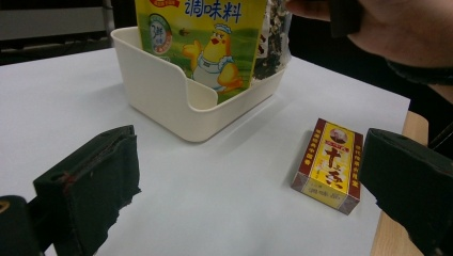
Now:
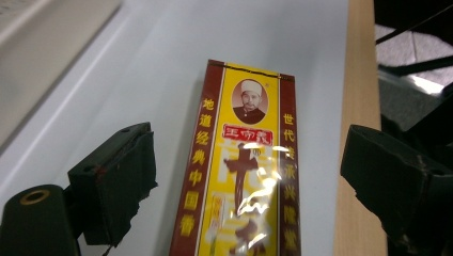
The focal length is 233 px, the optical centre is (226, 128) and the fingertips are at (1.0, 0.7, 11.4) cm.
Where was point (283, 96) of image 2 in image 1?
[356, 139]
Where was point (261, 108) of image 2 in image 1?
[344, 139]
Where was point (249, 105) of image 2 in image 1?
[338, 137]
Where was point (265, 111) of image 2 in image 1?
[346, 141]
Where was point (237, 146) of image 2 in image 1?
[331, 147]
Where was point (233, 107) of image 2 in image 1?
[330, 135]
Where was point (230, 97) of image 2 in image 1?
[328, 132]
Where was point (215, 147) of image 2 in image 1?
[320, 144]
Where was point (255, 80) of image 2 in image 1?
[342, 130]
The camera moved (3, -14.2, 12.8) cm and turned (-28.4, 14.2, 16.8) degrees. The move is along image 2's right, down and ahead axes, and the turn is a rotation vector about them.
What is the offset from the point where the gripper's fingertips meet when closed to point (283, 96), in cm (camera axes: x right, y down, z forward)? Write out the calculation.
Match in image 1: (356, 139)
Lens distortion: small
Without the rotation = (356, 139) rotated by (28.4, -14.2, -16.8) degrees = (281, -11)
Shift in y = -11 − 96 = -107 px
Pixels from centre = -11 − 128 = -139 px
Depth = (focal length × move down − pixels from centre × move ahead) ÷ shift = (233 × (-14.2) − (-139) × 12.8) ÷ (-107) = (-3308.6 − (-1779.2)) ÷ (-107) = -1529.4 ÷ (-107) = 14.3 cm
Right of the camera = (x − centre x) × depth ÷ focal length = (283 − 226) × 14.3 ÷ 233 = 3.5 cm
Down from the camera = (y − centre y) × depth ÷ focal length = (96 − 128) × 14.3 ÷ 233 = -2.0 cm
From the fingertips = (right, down, depth) − fingertips = (3.5, -2.0, 14.3) − (1.0, 0.7, 11.4) = (2.5, -2.7, 2.9) cm
Between the fingers? no
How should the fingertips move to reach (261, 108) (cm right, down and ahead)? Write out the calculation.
Match in image 1: (344, 139)
Lens distortion: small
Without the rotation = (344, 139) rotated by (28.4, -14.2, -16.8) degrees = (269, -8)
Shift in y = -8 − 108 = -116 px
Pixels from centre = -8 − 128 = -136 px
Depth = (focal length × move down − pixels from centre × move ahead) ÷ shift = (233 × (-14.2) − (-136) × 12.8) ÷ (-116) = (-3308.6 − (-1740.8)) ÷ (-116) = -1567.8 ÷ (-116) = 13.5 cm
Right of the camera = (x − centre x) × depth ÷ focal length = (261 − 226) × 13.5 ÷ 233 = 2.0 cm
Down from the camera = (y − centre y) × depth ÷ focal length = (108 − 128) × 13.5 ÷ 233 = -1.2 cm
From the fingertips = (right, down, depth) − fingertips = (2.0, -1.2, 13.5) − (1.0, 0.7, 11.4) = (1.0, -1.9, 2.1) cm
Between the fingers? no
